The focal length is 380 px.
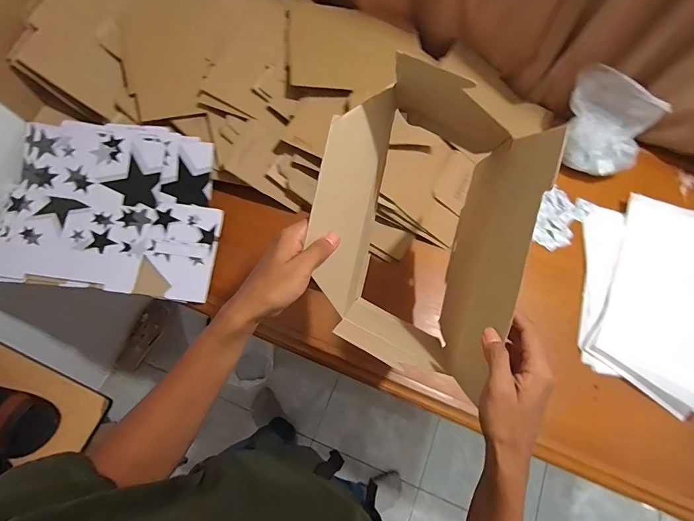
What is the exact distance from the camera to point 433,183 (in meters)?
0.840

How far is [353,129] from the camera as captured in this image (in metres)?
0.396

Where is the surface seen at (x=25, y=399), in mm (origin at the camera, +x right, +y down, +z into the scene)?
(-601, 260, 722)

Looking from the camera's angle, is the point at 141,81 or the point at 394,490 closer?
the point at 141,81

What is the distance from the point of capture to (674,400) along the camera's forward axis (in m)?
0.724

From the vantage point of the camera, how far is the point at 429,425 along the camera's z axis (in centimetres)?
139.4

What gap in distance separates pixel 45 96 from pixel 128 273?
436 mm

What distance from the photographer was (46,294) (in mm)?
1031

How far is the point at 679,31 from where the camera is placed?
0.699 m

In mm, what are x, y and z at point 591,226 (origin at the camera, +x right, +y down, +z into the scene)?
(563, -79, 871)

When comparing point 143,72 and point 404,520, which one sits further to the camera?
point 404,520

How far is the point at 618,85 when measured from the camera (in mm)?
813

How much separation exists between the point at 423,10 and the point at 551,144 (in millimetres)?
767

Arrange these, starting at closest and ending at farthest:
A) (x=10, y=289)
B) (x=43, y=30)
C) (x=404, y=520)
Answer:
(x=43, y=30) < (x=10, y=289) < (x=404, y=520)

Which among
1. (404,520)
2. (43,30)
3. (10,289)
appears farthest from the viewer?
(404,520)

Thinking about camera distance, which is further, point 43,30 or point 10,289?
point 10,289

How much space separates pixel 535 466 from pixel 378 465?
550 mm

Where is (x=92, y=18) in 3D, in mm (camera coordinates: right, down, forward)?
(-557, -532, 829)

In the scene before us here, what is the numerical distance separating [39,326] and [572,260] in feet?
4.584

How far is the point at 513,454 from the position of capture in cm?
33.9

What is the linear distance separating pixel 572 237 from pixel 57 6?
120.4cm

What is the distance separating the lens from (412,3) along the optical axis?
922mm

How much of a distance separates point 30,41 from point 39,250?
1.372 ft
